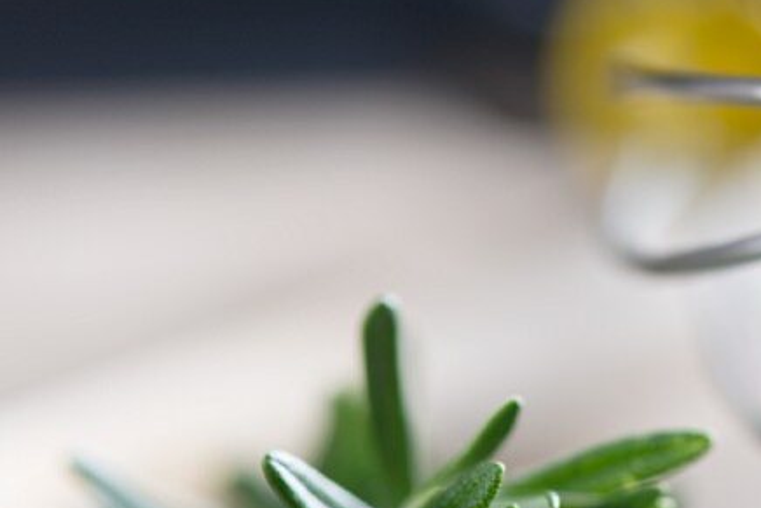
How far away does the rosemary leaf at (388,398) sit from the point where this was shot?
about 0.263 m
If you measured straight from pixel (636,470) to the rosemary leaf at (388,398) with a ruler, what would you get?
about 0.025 m
Find out if pixel (636,470) is farther than 0.4 m from the camera
(yes/no)
no
